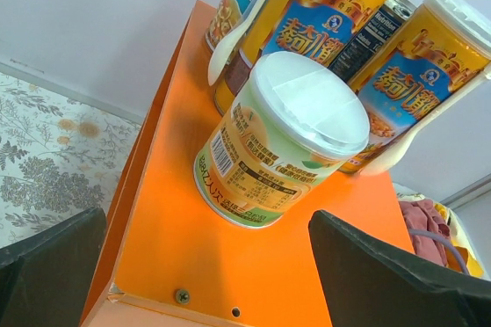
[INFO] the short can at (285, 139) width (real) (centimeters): 6.6
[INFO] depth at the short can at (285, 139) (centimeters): 16.8
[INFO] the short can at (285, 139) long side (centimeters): 10.9
